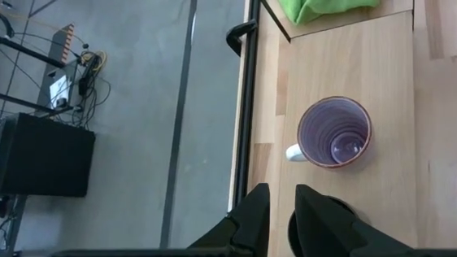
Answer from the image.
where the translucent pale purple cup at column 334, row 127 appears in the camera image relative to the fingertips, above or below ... above
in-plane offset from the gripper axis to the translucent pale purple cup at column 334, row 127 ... 10 cm to the right and 4 cm down
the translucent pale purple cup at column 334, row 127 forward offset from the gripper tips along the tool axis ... 26 cm
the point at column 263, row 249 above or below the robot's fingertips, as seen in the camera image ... below
